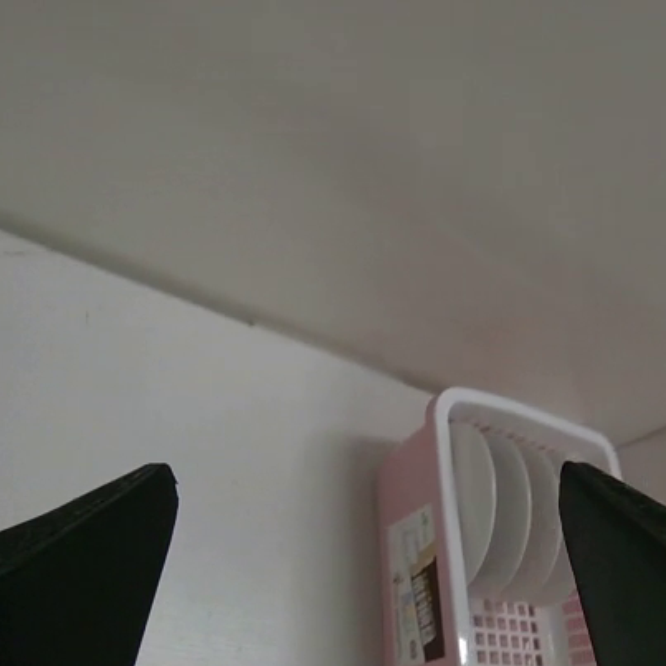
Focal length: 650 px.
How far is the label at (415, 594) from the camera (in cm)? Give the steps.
True size ≈ 14.9 cm
Opposite edges: (410, 514), (420, 665)
Apparent size = √((420 - 410)² + (665 - 514)²) = 151 px
Depth = focal length · true size / apparent size = 650 · 14.9 / 151 = 64.1 cm
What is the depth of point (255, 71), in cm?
50.3
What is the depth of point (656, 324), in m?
0.81
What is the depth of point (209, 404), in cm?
67.7
